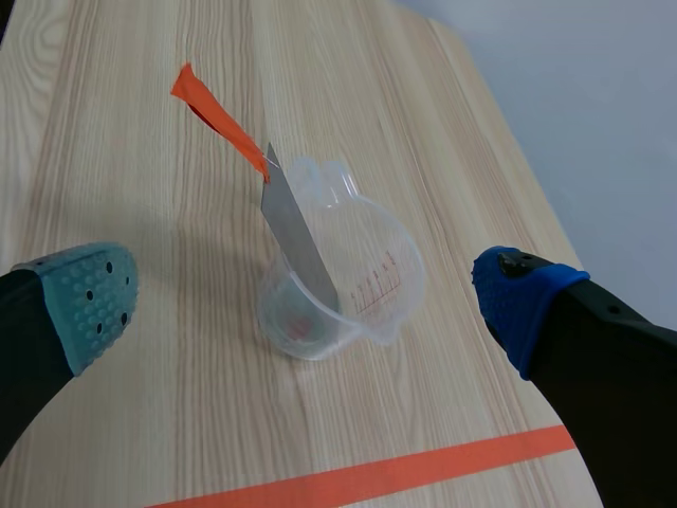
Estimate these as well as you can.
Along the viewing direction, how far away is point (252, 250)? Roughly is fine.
313 mm.
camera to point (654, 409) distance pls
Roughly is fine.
63 mm.
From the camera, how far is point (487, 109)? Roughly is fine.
620 mm.
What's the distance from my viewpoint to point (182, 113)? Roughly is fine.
354 mm.
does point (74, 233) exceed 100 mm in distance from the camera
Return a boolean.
True
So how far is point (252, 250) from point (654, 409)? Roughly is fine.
278 mm.
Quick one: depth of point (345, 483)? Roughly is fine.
254 mm.
